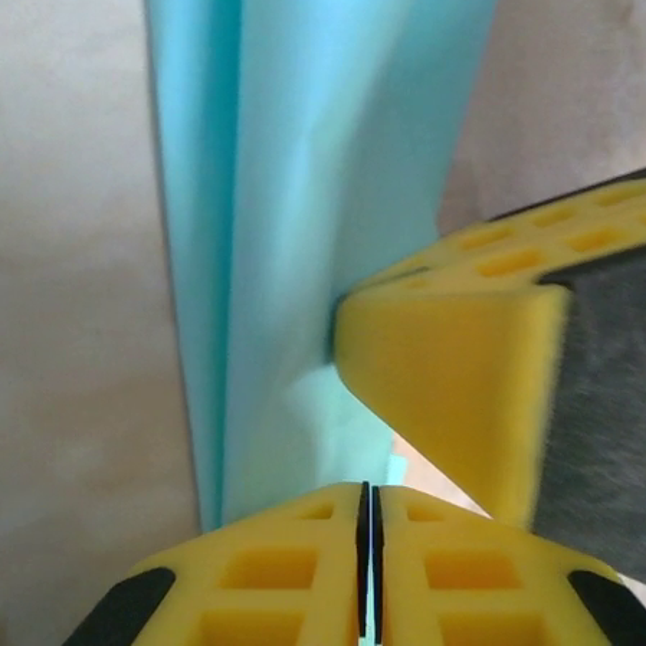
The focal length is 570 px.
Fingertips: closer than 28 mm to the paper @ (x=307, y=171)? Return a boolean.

False

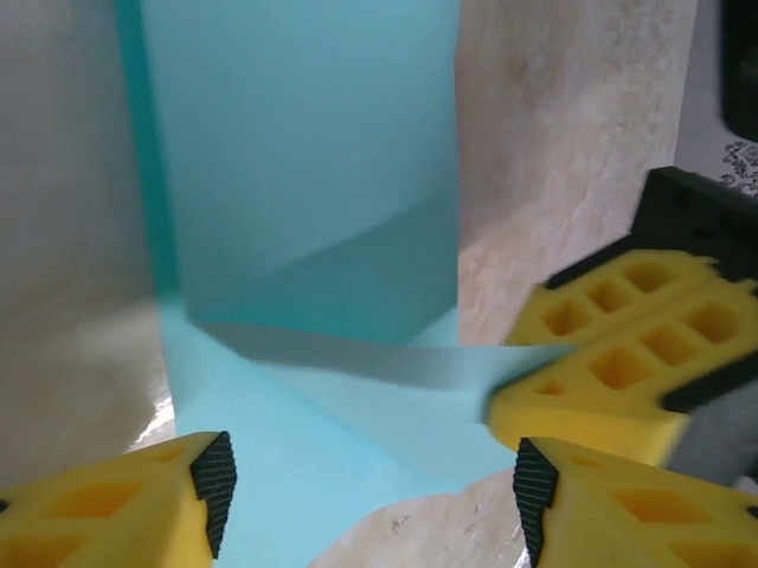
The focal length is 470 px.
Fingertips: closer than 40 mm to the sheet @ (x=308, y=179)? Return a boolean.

False

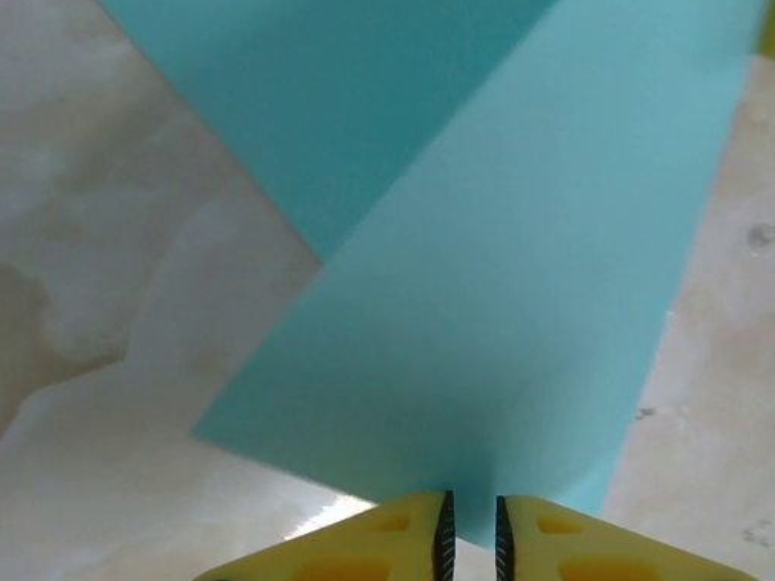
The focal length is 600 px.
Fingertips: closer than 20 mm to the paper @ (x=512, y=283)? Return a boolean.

False

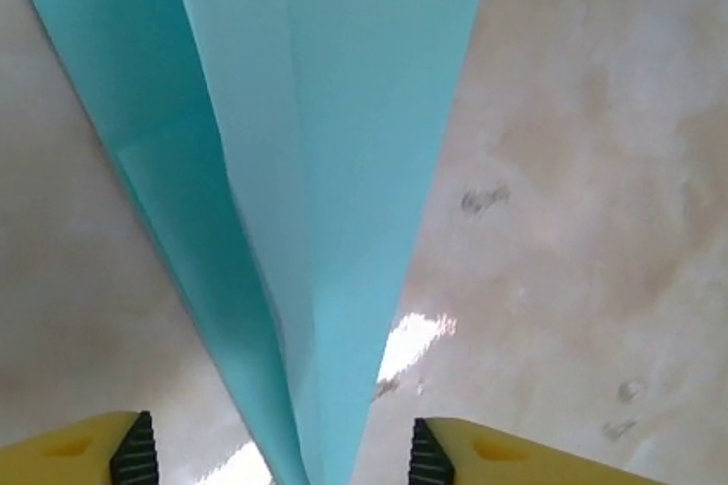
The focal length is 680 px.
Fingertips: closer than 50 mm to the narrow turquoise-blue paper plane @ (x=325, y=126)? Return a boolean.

False

